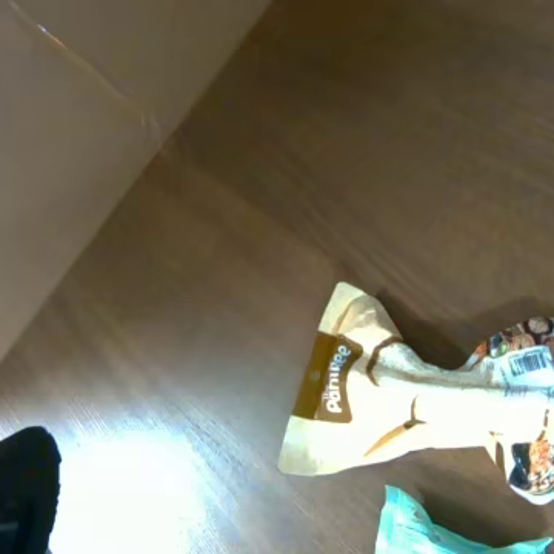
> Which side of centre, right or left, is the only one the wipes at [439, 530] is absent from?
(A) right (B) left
(B) left
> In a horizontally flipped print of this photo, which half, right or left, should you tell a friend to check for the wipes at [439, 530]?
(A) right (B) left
(B) left
